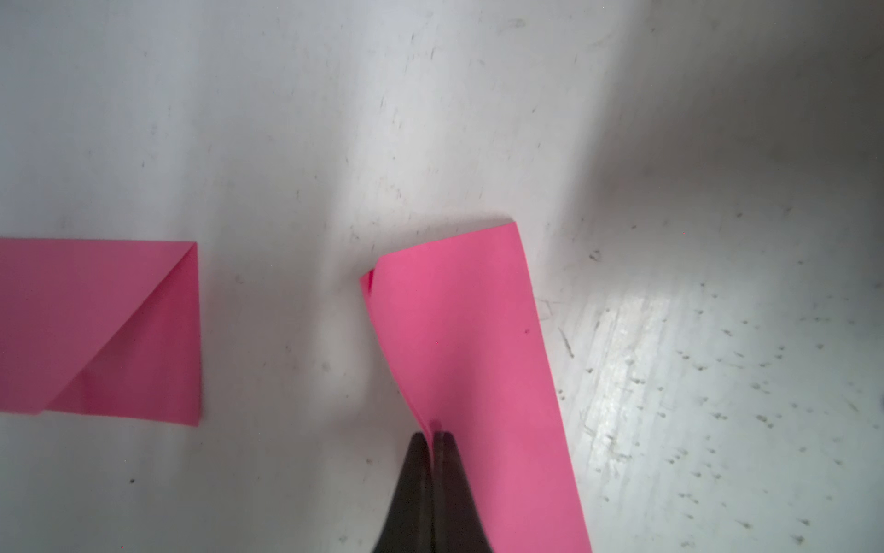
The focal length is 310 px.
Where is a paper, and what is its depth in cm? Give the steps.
Position in the image: (99, 302)
Endpoints: (98, 414), (101, 240)
Apparent span = sqrt((101 - 98)**2 + (414 - 240)**2) = 174 px
Physical span ~ 7.5 cm
Depth = focal length * physical span / apparent span = 310 * 7.5 / 174 = 13.4 cm
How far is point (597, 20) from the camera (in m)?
0.104
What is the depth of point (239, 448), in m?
0.135
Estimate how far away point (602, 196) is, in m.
0.108
